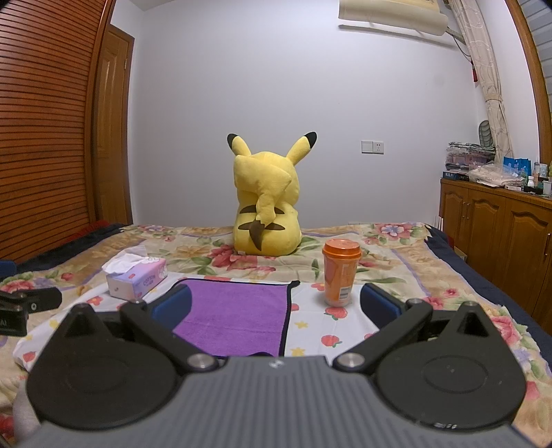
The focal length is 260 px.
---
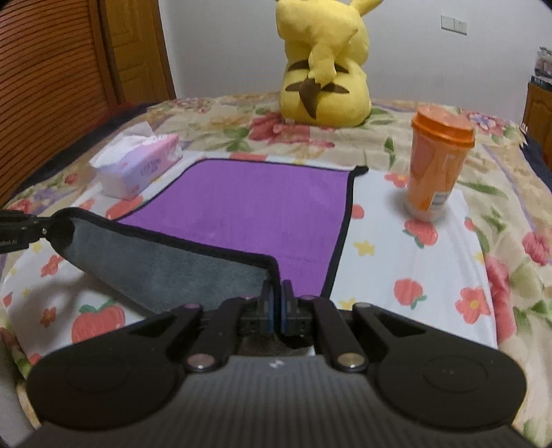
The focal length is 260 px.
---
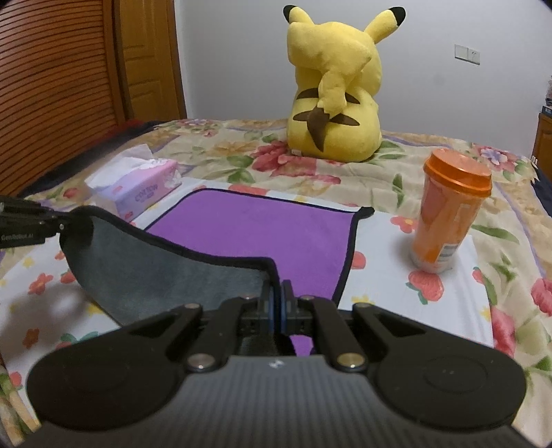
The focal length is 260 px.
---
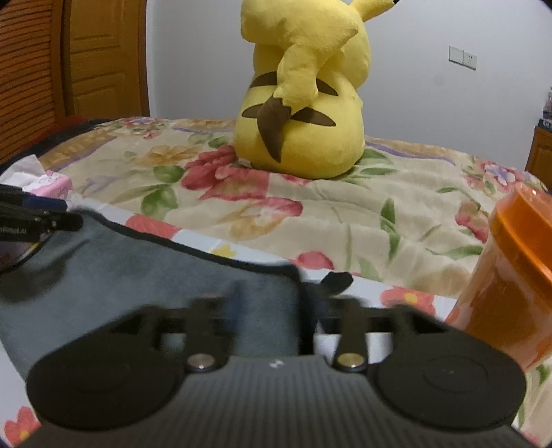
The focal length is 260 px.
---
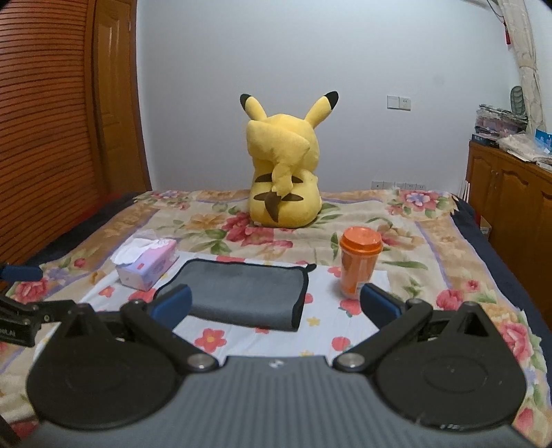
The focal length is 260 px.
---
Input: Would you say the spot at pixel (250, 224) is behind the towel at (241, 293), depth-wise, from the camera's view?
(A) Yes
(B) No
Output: A
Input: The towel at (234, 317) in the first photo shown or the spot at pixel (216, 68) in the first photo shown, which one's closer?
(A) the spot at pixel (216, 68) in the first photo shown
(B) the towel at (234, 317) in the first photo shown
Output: B
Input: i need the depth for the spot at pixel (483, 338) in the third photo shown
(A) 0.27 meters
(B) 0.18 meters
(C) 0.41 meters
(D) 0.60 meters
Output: B
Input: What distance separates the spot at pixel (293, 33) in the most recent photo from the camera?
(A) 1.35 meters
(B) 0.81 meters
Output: A
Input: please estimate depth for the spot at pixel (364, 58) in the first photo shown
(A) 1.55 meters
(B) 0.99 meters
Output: A
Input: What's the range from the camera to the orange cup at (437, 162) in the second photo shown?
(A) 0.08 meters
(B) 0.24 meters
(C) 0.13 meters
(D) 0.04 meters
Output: B
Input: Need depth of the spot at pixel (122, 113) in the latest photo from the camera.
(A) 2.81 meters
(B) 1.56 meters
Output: B
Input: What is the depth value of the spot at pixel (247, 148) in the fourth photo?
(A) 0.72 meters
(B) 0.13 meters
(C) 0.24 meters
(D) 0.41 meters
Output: D
